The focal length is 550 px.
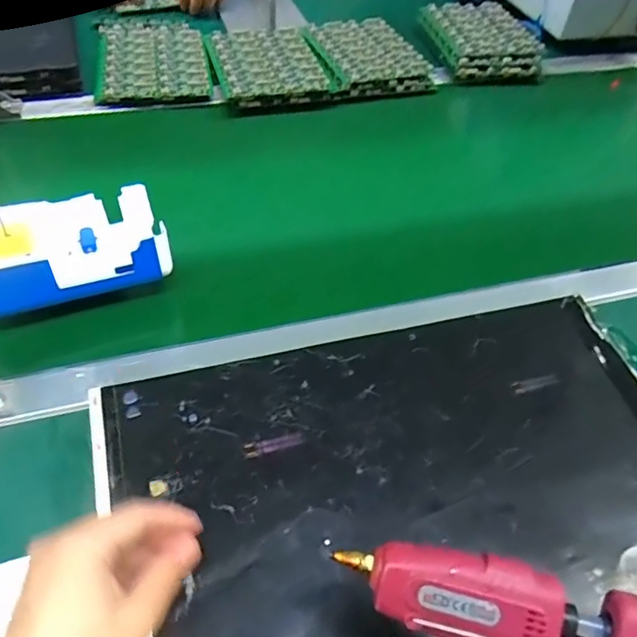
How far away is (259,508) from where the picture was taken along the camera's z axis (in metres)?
0.420

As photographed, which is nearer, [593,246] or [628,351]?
[628,351]

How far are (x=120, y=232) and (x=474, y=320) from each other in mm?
373

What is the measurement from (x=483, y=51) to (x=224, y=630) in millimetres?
866

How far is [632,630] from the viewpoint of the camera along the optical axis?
0.279 meters

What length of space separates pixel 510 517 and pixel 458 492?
4.2 cm

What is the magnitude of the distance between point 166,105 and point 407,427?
559 mm

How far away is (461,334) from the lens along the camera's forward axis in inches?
21.53

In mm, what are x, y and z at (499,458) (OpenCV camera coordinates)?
(150, 117, 462)

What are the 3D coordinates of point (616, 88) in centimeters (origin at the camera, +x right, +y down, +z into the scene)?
(58.4, -45.0, 108.7)

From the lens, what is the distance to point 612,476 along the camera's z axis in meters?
0.475

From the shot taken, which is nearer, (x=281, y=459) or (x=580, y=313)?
(x=281, y=459)

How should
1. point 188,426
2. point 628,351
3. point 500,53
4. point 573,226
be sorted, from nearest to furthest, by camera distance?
point 188,426
point 628,351
point 500,53
point 573,226

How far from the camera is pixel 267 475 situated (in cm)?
43.8

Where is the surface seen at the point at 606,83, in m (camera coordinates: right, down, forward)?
(0.562, -0.460, 1.086)

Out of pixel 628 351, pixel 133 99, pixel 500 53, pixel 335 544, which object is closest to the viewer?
pixel 335 544

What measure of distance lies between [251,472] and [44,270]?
248mm

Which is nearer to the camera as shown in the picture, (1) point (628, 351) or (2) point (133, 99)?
(1) point (628, 351)

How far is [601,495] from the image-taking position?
1.517ft

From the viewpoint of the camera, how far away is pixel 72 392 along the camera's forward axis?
46.6cm

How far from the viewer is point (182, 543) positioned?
0.325 metres

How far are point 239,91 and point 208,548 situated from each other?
585 mm

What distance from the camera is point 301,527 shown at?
1.361 ft
